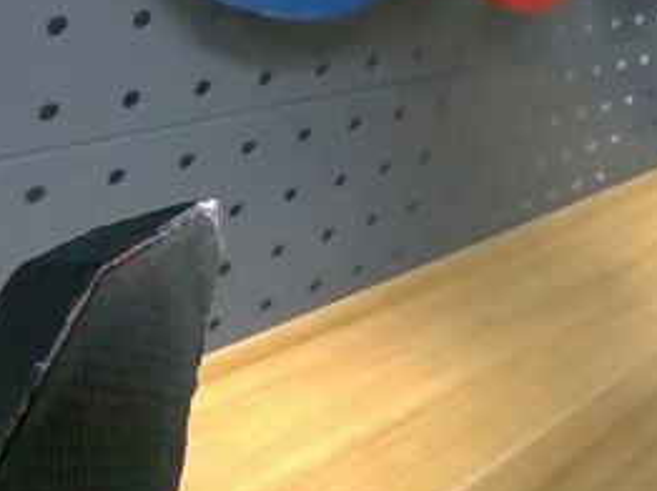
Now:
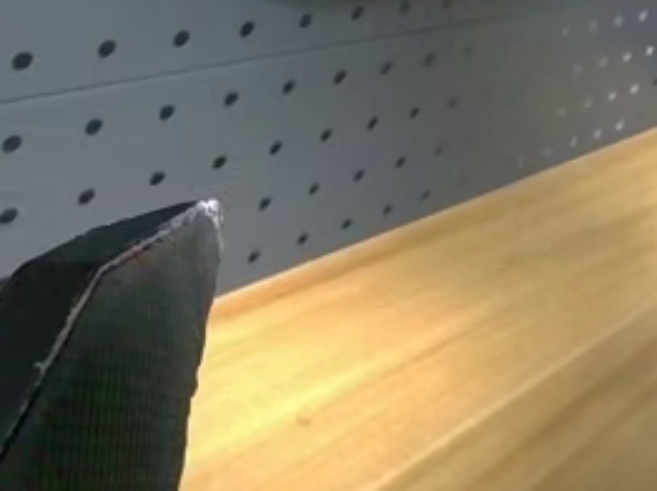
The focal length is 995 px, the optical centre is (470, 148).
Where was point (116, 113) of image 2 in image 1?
[60, 179]
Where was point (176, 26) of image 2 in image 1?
[125, 86]
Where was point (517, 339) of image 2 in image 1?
[494, 406]
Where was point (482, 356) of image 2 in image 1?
[457, 426]
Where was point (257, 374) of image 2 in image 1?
[216, 451]
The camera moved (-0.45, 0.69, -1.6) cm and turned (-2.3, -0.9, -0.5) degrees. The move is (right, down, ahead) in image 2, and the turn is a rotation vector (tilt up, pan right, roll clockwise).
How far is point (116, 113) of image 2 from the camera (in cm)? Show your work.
Match in image 1: (60, 179)
Lens distortion: small
Without the rotation = (60, 179) rotated by (2.3, 0.9, 0.5) degrees = (78, 135)
Shift in x = 78 - 116 = -38 px
Pixels from centre = 78 - 470 = -392 px
Depth = (focal length * move right - pixels from centre * move ahead) / shift = (995 * (-0.45) - (-392) * (-1.6)) / (-38) = (-447.75 - 627.2) / (-38) = -1074.95 / (-38) = 28.3 cm
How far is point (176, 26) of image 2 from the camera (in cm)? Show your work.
Match in image 1: (125, 86)
Lens distortion: small
Without the rotation = (125, 86) rotated by (2.3, 0.9, 0.5) degrees = (142, 43)
Shift in x = 142 - 176 = -34 px
Pixels from centre = 142 - 470 = -328 px
Depth = (focal length * move right - pixels from centre * move ahead) / shift = (995 * (-0.45) - (-328) * (-1.6)) / (-34) = (-447.75 - 524.8) / (-34) = -972.55 / (-34) = 28.6 cm
